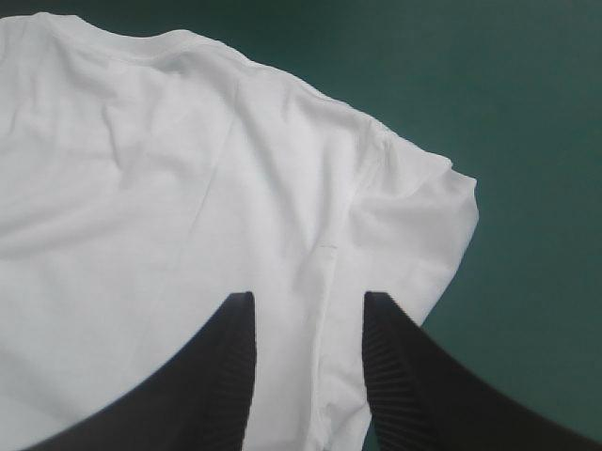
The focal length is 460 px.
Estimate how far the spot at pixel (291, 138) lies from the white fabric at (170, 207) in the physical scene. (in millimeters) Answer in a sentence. The distance separating the white fabric at (170, 207) and the spot at pixel (291, 138) is roughly 106 mm.
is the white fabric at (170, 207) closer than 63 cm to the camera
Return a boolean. true
